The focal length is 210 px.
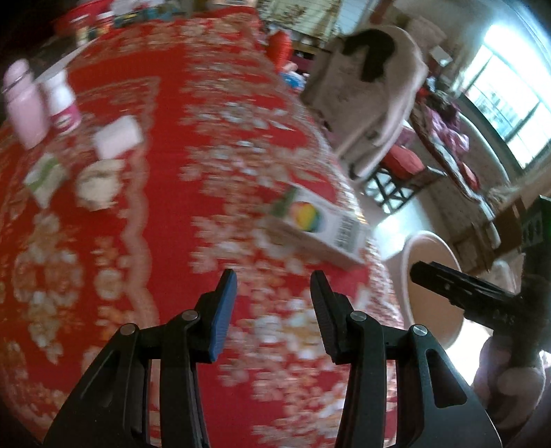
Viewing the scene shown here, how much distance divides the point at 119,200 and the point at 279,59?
45.64 inches

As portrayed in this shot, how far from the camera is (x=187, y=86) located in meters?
0.305

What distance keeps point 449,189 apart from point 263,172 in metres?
2.228

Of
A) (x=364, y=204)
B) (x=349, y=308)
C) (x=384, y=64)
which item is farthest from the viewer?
(x=364, y=204)

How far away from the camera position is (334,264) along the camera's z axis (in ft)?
0.717

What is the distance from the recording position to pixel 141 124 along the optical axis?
236 mm

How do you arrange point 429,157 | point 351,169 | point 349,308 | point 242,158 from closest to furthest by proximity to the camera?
point 349,308 → point 242,158 → point 351,169 → point 429,157

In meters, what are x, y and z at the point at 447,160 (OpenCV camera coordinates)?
(1.751, -0.641, 1.590)

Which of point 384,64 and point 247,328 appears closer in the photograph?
point 247,328

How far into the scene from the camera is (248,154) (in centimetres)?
25.9

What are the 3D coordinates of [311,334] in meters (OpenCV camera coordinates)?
(0.033, 0.101, 0.177)

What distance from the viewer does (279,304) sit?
18.4cm

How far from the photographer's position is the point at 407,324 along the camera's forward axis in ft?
0.873

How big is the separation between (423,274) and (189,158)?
0.266 metres

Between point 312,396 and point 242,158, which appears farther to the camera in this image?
point 242,158

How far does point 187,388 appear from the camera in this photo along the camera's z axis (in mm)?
43

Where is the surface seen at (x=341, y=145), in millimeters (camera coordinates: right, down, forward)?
(257, -305, 770)

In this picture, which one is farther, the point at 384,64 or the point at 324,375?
the point at 384,64

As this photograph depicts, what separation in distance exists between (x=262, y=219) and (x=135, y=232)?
0.427 ft

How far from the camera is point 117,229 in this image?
168mm

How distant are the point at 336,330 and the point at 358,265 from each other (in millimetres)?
141

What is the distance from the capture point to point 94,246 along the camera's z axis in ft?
0.499

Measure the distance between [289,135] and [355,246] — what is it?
0.192 metres
